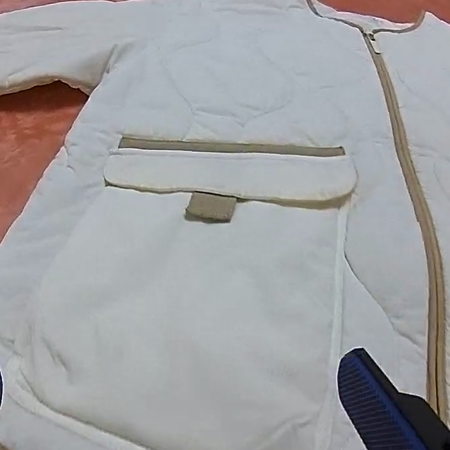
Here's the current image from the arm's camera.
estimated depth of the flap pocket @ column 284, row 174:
25.9 cm
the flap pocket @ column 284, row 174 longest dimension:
16.9 cm
